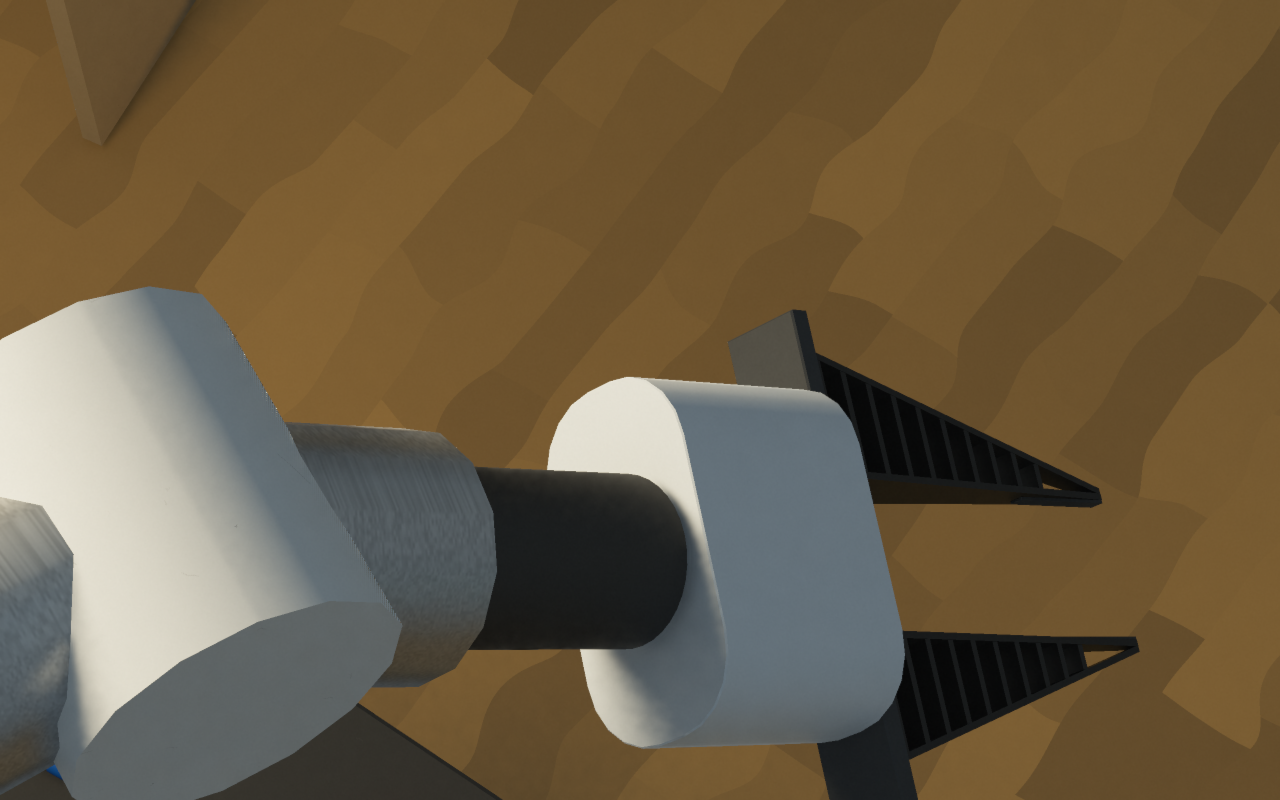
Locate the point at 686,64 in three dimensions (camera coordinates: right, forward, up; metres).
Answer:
(0.030, 2.252, 0.218)

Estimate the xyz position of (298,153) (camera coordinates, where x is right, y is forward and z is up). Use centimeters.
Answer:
(-21.8, 222.0, 15.8)

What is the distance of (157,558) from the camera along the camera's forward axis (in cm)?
67.3

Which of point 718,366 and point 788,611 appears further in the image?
point 718,366

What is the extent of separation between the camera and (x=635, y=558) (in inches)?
30.79

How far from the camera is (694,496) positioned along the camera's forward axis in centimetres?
79.7

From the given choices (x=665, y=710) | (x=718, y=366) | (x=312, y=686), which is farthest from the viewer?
(x=718, y=366)

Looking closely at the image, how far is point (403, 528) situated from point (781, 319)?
0.170 m

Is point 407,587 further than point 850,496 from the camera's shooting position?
No

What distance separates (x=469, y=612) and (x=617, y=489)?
6.4cm

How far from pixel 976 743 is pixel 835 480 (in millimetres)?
1234

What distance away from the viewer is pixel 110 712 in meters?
0.668

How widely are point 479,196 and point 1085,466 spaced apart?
42.0 cm

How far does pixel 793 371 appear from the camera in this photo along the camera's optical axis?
33.88 inches

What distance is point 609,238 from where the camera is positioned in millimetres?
2194

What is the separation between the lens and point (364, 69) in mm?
2248

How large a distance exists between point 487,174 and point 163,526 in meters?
1.547

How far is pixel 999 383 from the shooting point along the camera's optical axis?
2.149m

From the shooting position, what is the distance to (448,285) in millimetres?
2178

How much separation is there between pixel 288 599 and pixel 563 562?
106mm

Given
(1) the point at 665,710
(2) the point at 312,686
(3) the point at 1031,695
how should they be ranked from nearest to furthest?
1. (2) the point at 312,686
2. (1) the point at 665,710
3. (3) the point at 1031,695

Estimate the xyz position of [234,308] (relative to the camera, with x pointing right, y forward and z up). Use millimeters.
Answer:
(-253, 2170, 57)

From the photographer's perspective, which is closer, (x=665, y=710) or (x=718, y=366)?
(x=665, y=710)
